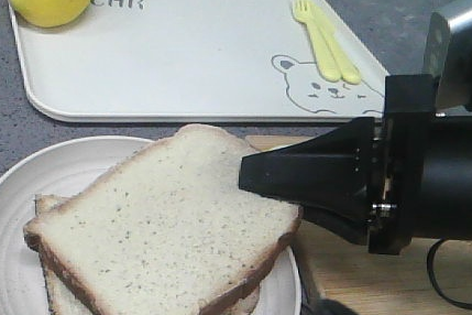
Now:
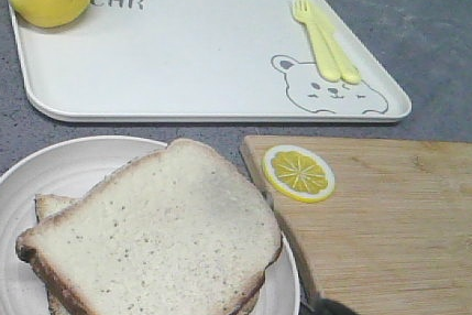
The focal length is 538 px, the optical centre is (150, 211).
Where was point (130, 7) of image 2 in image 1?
[130, 6]
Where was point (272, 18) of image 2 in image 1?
[272, 18]
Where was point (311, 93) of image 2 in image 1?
[312, 93]
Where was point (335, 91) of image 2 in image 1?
[335, 92]
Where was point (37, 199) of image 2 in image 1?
[37, 200]
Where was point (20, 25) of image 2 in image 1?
[20, 25]
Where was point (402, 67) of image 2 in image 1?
[402, 67]
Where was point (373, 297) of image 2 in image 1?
[374, 298]
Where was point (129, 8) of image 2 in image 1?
[129, 8]
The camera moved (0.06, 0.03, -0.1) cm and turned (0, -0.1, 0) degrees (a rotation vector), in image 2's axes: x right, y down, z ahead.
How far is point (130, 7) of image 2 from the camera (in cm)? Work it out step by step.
Match in image 1: (130, 6)
Lens distortion: small
Corrected for the turn = (130, 6) rotated by (0, 0.1, 0) degrees = (131, 6)
Shift in x = 131 - 130 = 1 px, too small to triangulate
Depth ≈ 56.8 cm
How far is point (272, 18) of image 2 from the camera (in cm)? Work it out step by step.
Match in image 1: (272, 18)
Lens distortion: small
Corrected for the turn = (272, 18) rotated by (0, 0.1, 0) degrees = (273, 18)
Shift in x = 273 - 272 = 1 px, too small to triangulate
Depth ≈ 63.4 cm
